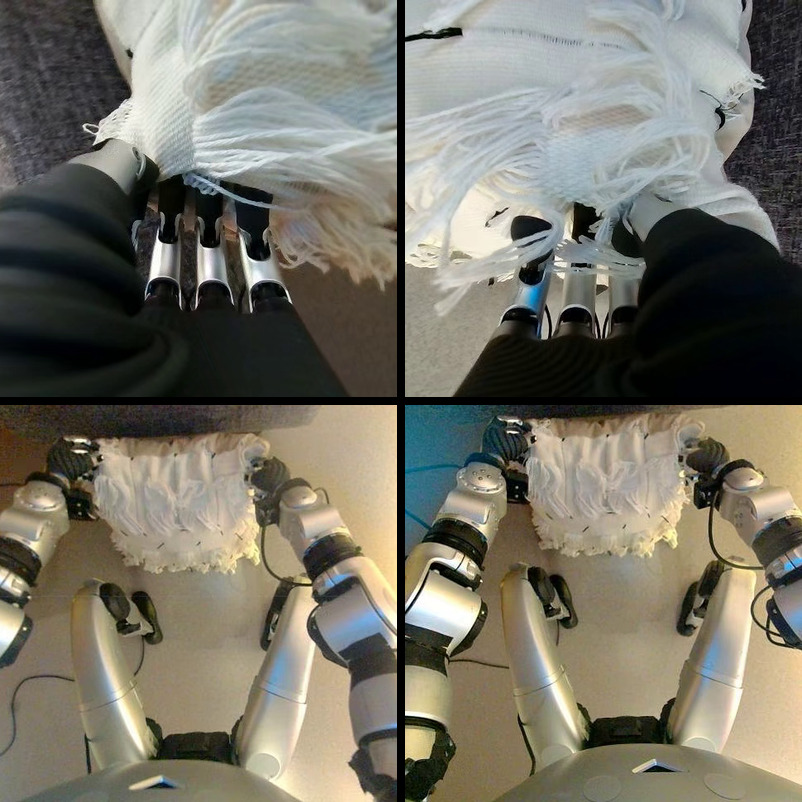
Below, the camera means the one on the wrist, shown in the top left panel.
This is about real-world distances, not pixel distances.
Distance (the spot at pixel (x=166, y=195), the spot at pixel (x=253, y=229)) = 3.7 cm.
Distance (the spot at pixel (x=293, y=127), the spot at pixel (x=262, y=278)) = 5.3 cm.
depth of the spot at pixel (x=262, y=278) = 8.6 cm.
